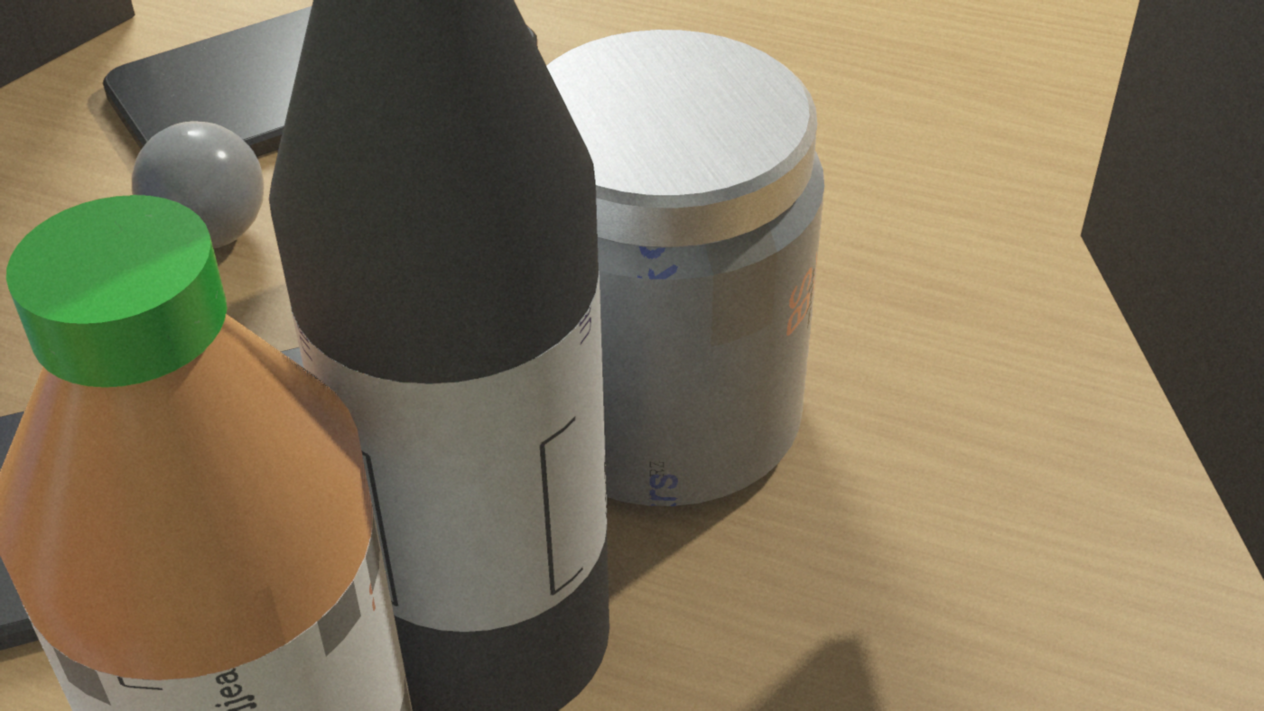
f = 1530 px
the ball seen at (203, 176) z distance from camera = 456mm.
the jar seen at (698, 256) camera range = 344mm.
the point at (393, 420) range from camera = 284mm.
